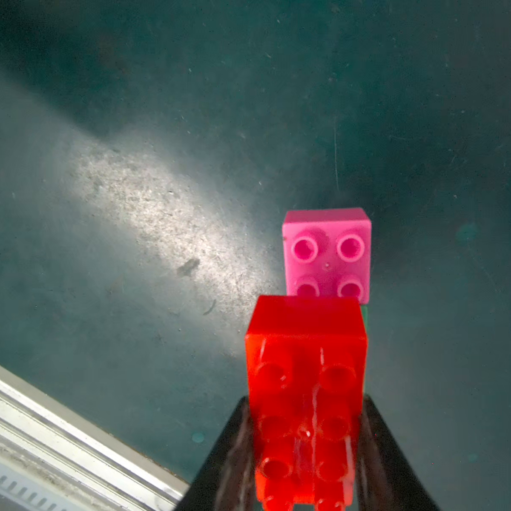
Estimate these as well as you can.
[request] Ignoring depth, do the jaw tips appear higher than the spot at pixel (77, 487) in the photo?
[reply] Yes.
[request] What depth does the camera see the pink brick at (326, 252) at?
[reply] 4.3 in or so.
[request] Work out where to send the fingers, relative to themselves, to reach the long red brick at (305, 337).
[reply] Go 0.1 in to the right, 1.4 in up and 0.2 in back.
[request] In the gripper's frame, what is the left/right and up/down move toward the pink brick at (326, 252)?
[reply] I'd say 0.5 in to the right and 1.5 in up.
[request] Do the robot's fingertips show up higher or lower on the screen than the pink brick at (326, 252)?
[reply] The robot's fingertips are lower in the photo.
